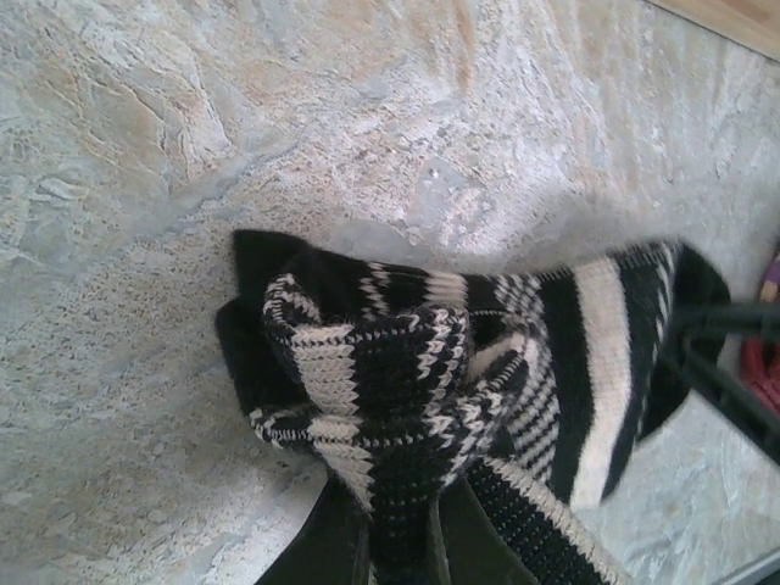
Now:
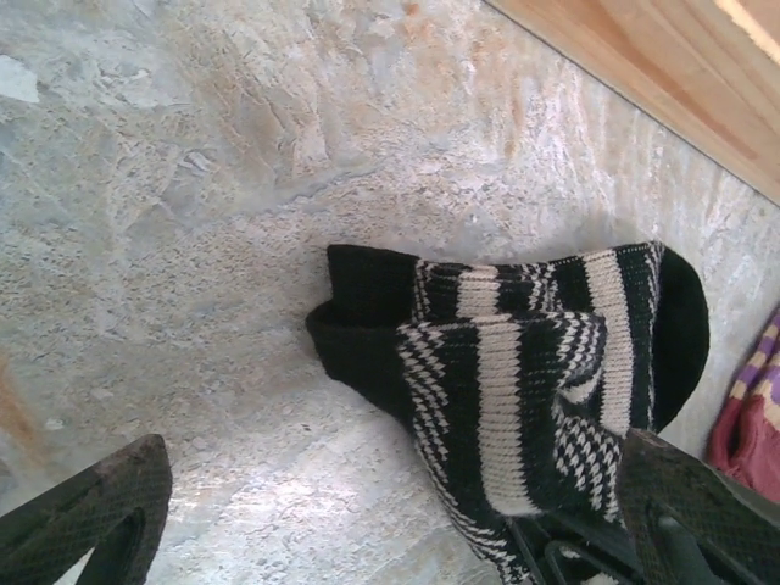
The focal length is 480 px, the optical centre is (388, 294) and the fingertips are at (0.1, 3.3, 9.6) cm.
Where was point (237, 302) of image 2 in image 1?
[158, 349]
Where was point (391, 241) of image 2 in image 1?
[337, 227]
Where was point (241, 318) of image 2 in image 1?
[170, 365]
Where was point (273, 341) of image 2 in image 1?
[217, 381]
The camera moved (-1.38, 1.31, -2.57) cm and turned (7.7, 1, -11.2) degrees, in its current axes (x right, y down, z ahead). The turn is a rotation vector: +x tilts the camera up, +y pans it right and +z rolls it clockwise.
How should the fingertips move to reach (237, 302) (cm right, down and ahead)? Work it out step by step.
Same point in image 1: (158, 349)
Lens distortion: small
Without the rotation = (158, 349) rotated by (-7.7, -1, 11.2) degrees = (130, 368)
Disparity in x = 130 - 237 = -107 px
Pixels from centre = 130 - 388 = -258 px
Depth = (focal length × move right - pixels from centre × move ahead) / disparity = (480 × (-1.38) - (-258) × (-2.57)) / (-107) = (-662.4 - 663.06) / (-107) = -1325.46 / (-107) = 12.4 cm
Right of the camera = (x - centre x) × depth / focal length = (237 - 388) × 12.4 / 480 = -3.9 cm
Down from the camera = (y - centre y) × depth / focal length = (302 - 294) × 12.4 / 480 = 0.2 cm
Offset = (right, down, depth) - fingertips = (-3.9, 0.2, 12.4) - (0.1, 3.3, 9.6) = (-4.0, -3.1, 2.8) cm
Between the fingers? no
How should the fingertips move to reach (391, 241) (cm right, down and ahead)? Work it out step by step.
Same point in image 1: (337, 227)
Lens distortion: small
Without the rotation = (337, 227) rotated by (-7.7, -1, 11.2) degrees = (337, 282)
Disparity in x = 337 - 391 = -54 px
Pixels from centre = 337 - 388 = -51 px
Depth = (focal length × move right - pixels from centre × move ahead) / disparity = (480 × (-1.38) - (-51) × (-2.57)) / (-54) = (-662.4 - 131.07) / (-54) = -793.47 / (-54) = 14.7 cm
Right of the camera = (x - centre x) × depth / focal length = (391 - 388) × 14.7 / 480 = 0.1 cm
Down from the camera = (y - centre y) × depth / focal length = (241 - 294) × 14.7 / 480 = -1.6 cm
Offset = (right, down, depth) - fingertips = (0.1, -1.6, 14.7) - (0.1, 3.3, 9.6) = (0.0, -4.9, 5.1) cm
Between the fingers? no
